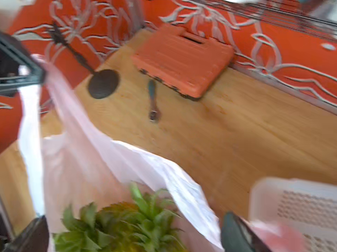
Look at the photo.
How far do I need to slide sideways to line up with the pineapple at column 152, row 247? No need to be exact.

Right: 2 cm.

If the gripper moves 7.1 cm in the direction it points, is it still short of the pineapple at column 152, row 247, or not?

Yes.

How far vertically does the pineapple at column 152, row 247 sit from the gripper's forward line, in the gripper's own frame? No need to be exact.

Down: 26 cm.

